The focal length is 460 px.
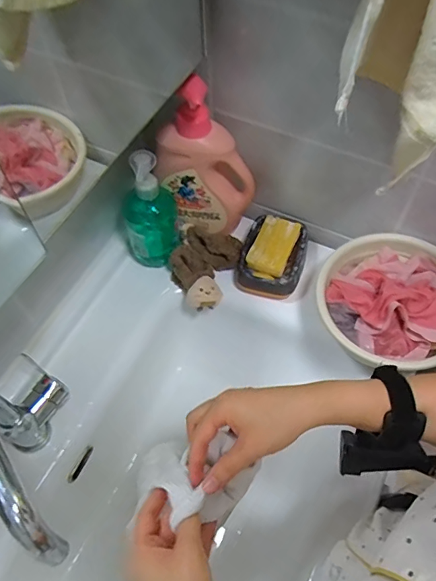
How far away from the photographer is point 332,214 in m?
0.70

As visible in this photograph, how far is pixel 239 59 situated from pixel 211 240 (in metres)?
0.24

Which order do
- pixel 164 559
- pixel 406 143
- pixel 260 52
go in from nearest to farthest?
1. pixel 164 559
2. pixel 406 143
3. pixel 260 52

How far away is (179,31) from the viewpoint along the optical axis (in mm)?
587

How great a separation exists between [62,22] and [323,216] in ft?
1.44

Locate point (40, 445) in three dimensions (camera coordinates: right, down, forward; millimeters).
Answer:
(-227, 200, 587)

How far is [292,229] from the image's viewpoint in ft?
2.25

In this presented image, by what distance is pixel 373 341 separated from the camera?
58.5 cm

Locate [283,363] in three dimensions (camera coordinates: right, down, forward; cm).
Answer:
(10.4, 11.6, 70.1)

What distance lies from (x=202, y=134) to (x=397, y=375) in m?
0.39

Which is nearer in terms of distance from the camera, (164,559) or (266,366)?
(164,559)

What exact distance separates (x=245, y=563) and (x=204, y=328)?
34.1cm

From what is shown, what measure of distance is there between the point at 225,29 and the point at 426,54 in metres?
0.25

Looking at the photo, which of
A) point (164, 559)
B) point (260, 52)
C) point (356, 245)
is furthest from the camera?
point (356, 245)

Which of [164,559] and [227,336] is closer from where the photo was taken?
[164,559]

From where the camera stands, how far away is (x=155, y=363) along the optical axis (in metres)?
0.73

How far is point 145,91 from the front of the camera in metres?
0.67

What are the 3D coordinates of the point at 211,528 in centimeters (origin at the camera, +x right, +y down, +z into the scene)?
(-0.5, 20.1, 37.1)

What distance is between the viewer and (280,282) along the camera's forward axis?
659 mm

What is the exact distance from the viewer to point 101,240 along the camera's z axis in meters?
0.67

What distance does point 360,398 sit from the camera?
364 mm

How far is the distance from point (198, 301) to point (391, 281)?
273 millimetres

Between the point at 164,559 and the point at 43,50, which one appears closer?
the point at 164,559
